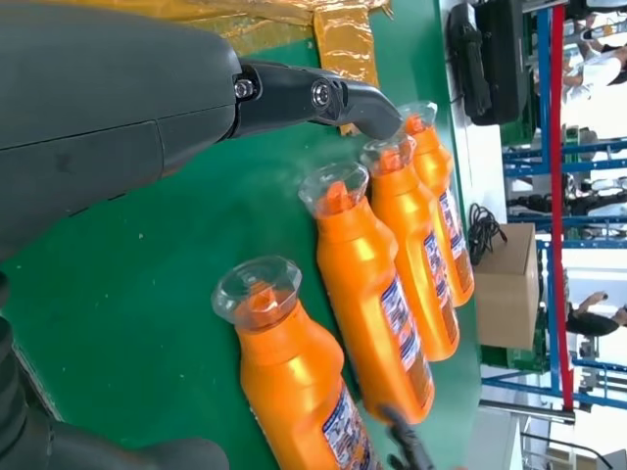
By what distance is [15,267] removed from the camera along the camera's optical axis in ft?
0.585

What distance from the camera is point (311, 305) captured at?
40.1 centimetres

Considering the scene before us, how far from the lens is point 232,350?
30.6 cm

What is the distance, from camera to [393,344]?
0.408 m

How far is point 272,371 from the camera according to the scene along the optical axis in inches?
11.33

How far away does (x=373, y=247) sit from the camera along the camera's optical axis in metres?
0.382

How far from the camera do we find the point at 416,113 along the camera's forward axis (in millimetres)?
537

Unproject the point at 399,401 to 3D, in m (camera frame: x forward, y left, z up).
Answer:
(0.427, -0.085, -0.167)

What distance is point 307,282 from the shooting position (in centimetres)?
39.7

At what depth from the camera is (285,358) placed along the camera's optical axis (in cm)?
28.6
